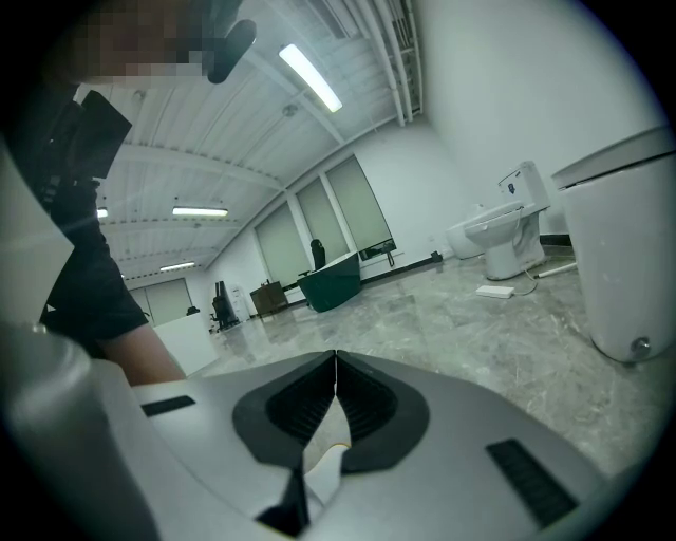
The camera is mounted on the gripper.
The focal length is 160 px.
What's the camera's distance to point (361, 150)? Report lengths in meters. 2.75 m
Depth to point (293, 148), please. Report lengths in meters. 2.53 m
Can you tell how far point (265, 337) is from the camera? Report lengths in meters. 1.74 m
Depth of point (243, 206) from the viewer? Report lengths in meters. 3.55 m
is point (248, 199) nearer to camera compared to point (434, 281)
Return a boolean. False
the depth at point (360, 323)? Report lengths in meters. 1.15 m
If you measured straight from point (248, 199) to point (360, 323) with a ruler, what would you get? Report lengths in meters. 3.88 m
Distance of point (434, 281) relative to point (293, 148)? Report lengths in meters. 3.25 m
